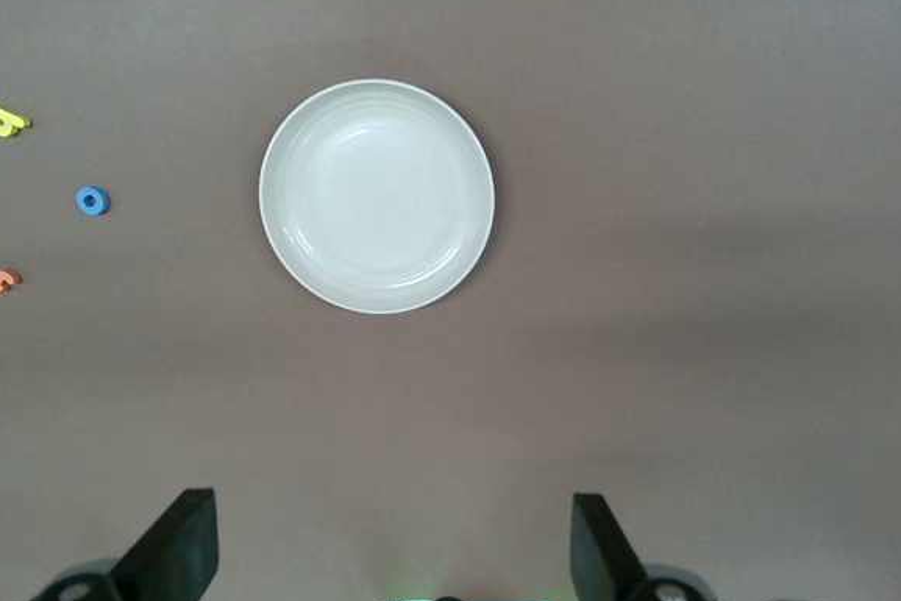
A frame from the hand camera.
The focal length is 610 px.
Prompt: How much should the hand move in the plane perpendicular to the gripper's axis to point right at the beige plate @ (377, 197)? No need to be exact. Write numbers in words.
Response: Left by four centimetres, up by nine centimetres

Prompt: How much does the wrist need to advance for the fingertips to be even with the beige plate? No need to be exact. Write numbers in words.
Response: Thirty-eight centimetres

